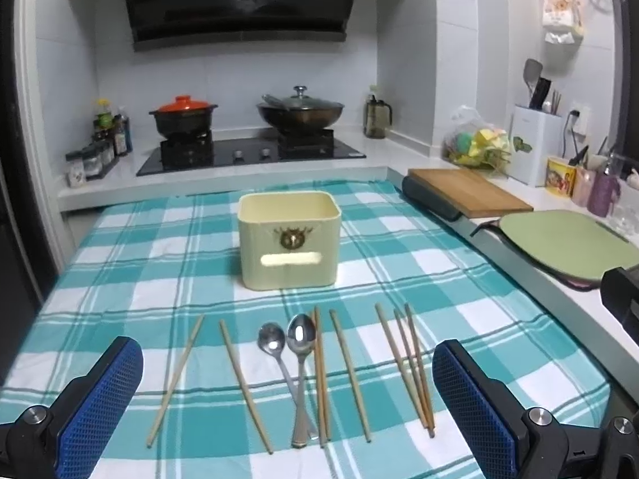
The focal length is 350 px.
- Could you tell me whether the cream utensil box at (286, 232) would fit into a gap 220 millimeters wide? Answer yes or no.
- yes
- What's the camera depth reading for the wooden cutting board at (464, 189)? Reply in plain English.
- It's about 771 millimeters away.
